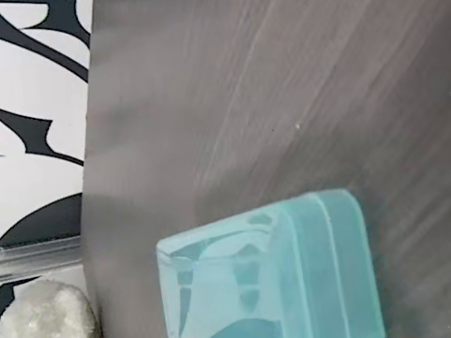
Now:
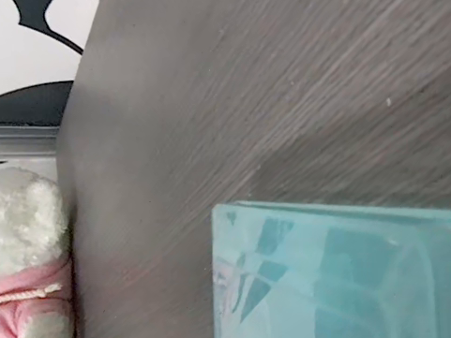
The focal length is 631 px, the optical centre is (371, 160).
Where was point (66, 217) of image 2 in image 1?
[93, 317]
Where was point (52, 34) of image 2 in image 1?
[55, 155]
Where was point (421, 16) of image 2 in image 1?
[244, 112]
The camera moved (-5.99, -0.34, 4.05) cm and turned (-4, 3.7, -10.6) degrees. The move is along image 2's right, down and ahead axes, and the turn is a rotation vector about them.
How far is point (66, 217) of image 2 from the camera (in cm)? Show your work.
Same point in image 1: (93, 317)
Lens distortion: small, but non-square pixels can throw off triangulation
Depth ≈ 63.6 cm
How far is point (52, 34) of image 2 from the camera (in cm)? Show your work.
Same point in image 1: (55, 155)
Lens distortion: small, but non-square pixels can throw off triangulation
Depth ≈ 60.7 cm
